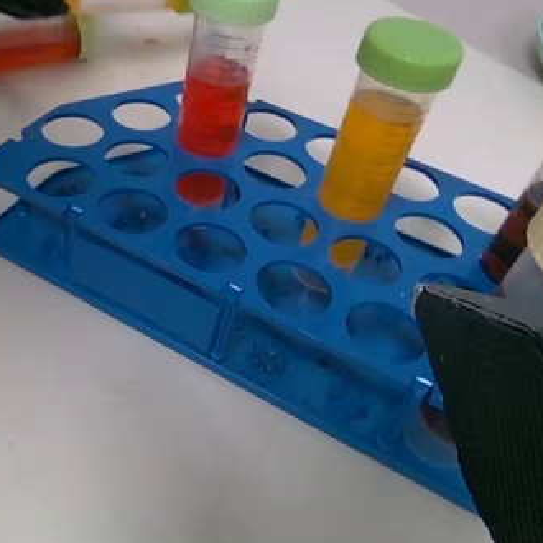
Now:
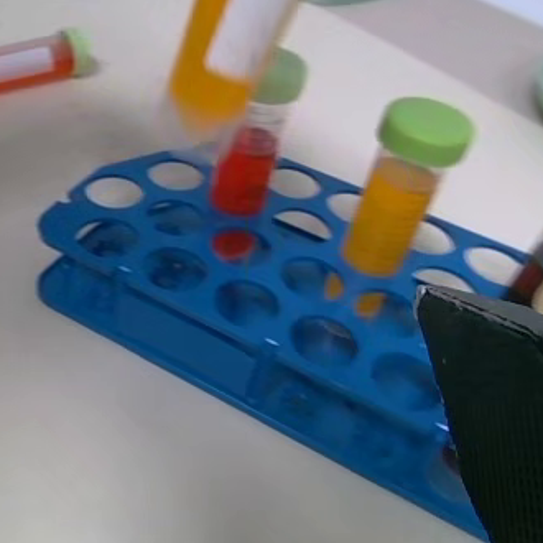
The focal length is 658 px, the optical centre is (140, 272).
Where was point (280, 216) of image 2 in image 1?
[254, 161]
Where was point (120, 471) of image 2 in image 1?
[68, 430]
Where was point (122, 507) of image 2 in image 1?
[68, 468]
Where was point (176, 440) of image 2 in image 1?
[132, 397]
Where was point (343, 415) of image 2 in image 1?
[315, 372]
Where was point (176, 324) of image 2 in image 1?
[134, 271]
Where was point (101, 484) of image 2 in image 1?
[46, 444]
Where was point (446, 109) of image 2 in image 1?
[433, 30]
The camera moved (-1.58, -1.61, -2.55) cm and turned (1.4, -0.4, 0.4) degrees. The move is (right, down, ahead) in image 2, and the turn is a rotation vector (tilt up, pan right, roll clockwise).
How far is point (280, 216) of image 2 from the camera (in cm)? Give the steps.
In image 1: (254, 161)
Lens distortion: small
Corrected for the turn = (254, 161) rotated by (-1.4, 0.4, -0.4) degrees = (258, 177)
Disparity in y = 177 − 216 = -39 px
Pixels from centre = 177 − 272 = -95 px
Depth = (focal length × move down − pixels from centre × move ahead) ÷ disparity = (658 × (-1.61) − (-95) × (-2.55)) ÷ (-39) = (-1059.38 − 242.25) ÷ (-39) = -1301.63 ÷ (-39) = 33.4 cm
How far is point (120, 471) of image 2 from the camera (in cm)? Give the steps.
In image 1: (68, 430)
Lens distortion: small
Corrected for the turn = (68, 430) rotated by (-1.4, 0.4, -0.4) degrees = (73, 447)
Disparity in x = 73 − 120 = -47 px
Pixels from centre = 73 − 140 = -67 px
Depth = (focal length × move right − pixels from centre × move ahead) ÷ disparity = (658 × (-1.58) − (-67) × (-2.55)) ÷ (-47) = (-1039.64 − 170.85) ÷ (-47) = -1210.49 ÷ (-47) = 25.8 cm
